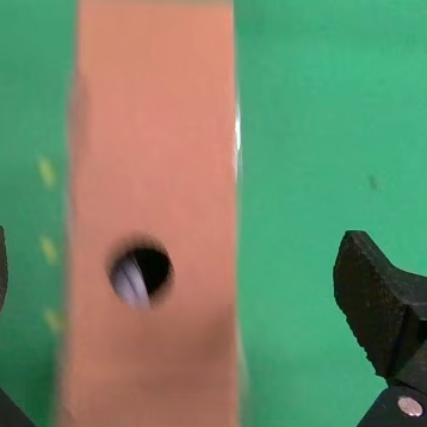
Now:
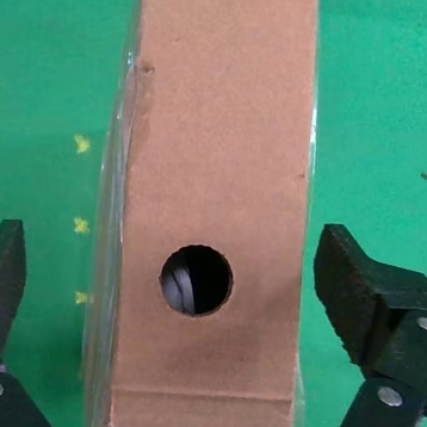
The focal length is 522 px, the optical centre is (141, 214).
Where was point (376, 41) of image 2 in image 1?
[317, 63]
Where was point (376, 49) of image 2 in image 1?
[317, 71]
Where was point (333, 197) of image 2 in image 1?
[286, 211]
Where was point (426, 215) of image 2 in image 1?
[375, 223]
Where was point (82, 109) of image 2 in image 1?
[42, 138]
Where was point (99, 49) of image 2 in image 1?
[56, 81]
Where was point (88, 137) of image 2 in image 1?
[49, 165]
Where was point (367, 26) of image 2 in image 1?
[308, 50]
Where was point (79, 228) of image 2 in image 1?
[43, 253]
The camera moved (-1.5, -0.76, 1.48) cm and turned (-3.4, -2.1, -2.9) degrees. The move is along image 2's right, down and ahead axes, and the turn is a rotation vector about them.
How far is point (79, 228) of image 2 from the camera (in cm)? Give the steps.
Same point in image 1: (43, 253)
Lens distortion: small
Without the rotation = (43, 253) rotated by (3.4, 2.1, 2.9) degrees = (62, 217)
Shift in x = 62 - 79 = -17 px
Pixels from centre = 62 - 141 = -79 px
Depth = (focal length * move right - pixels from centre * move ahead) / shift = (522 * (-1.5) - (-79) * 1.48) / (-17) = (-783 - (-116.92)) / (-17) = -666.08 / (-17) = 39.2 cm
